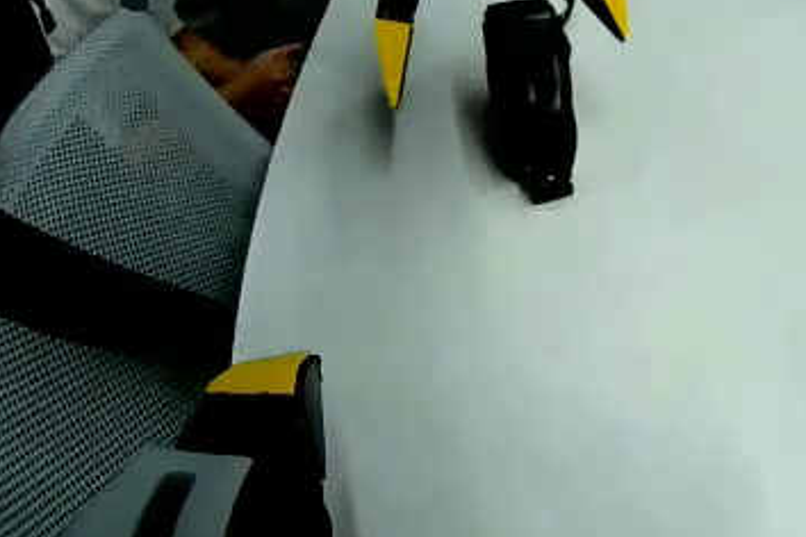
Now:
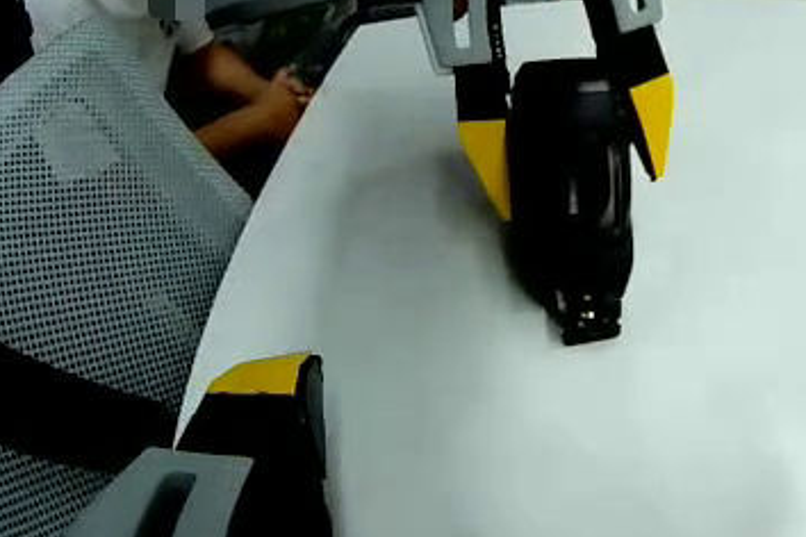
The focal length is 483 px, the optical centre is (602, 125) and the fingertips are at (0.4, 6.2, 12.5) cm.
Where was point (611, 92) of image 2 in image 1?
[554, 17]
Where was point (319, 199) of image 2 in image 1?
[324, 156]
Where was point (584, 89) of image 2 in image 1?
[533, 18]
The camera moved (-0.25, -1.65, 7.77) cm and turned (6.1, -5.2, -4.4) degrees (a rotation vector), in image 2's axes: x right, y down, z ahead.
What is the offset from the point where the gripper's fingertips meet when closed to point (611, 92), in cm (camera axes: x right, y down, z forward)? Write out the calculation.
Match in image 1: (554, 17)
Lens distortion: too large to triangulate
Depth ≈ 18.2 cm
Right of the camera = (x - centre x) * depth / focal length = (611 - 602) * 18.2 / 483 = 0.3 cm
Down from the camera = (y - centre y) * depth / focal length = (92 - 125) * 18.2 / 483 = -1.2 cm
From the fingertips = (right, down, depth) - fingertips = (0.3, -1.2, 18.2) - (0.4, 6.2, 12.5) = (-0.1, -7.4, 5.7) cm
Would closing now pinch that exact spot? no
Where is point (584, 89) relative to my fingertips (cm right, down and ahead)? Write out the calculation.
Match in image 1: (533, 18)
Lens distortion: too large to triangulate
Depth ≈ 17.9 cm
Right of the camera = (x - centre x) * depth / focal length = (584 - 602) * 17.9 / 483 = -0.7 cm
Down from the camera = (y - centre y) * depth / focal length = (89 - 125) * 17.9 / 483 = -1.3 cm
From the fingertips = (right, down, depth) - fingertips = (-0.7, -1.3, 17.9) - (0.4, 6.2, 12.5) = (-1.1, -7.5, 5.4) cm
Would closing now pinch that exact spot? no
